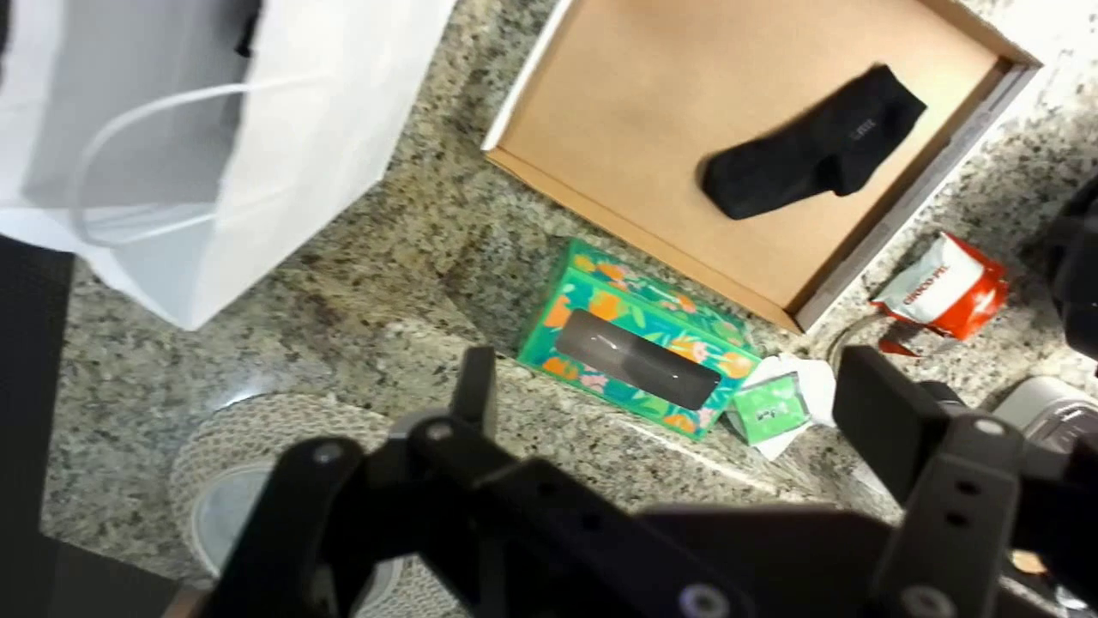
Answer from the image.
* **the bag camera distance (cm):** 47.4
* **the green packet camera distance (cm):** 72.8
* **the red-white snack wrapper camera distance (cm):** 65.0
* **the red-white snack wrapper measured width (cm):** 9.1
